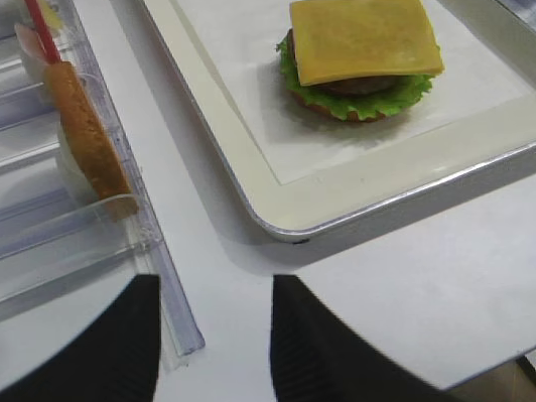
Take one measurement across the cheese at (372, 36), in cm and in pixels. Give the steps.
Actual span ≈ 9.2 cm
Opposite edges: (295, 43), (432, 31)
Span in the image = √((432 − 295)² + (43 − 31)²) = 138 px
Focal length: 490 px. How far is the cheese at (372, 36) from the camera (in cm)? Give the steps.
Distance from the camera = focal length × actual span / span in the image = 490 × 9.2 / 138 = 32.7 cm
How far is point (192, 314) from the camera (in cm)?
29.0
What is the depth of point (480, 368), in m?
0.26
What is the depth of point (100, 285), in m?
0.31
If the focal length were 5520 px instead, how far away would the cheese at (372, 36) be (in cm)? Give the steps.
Distance from the camera = focal length × actual span / span in the image = 5520 × 9.2 / 138 = 368.0 cm
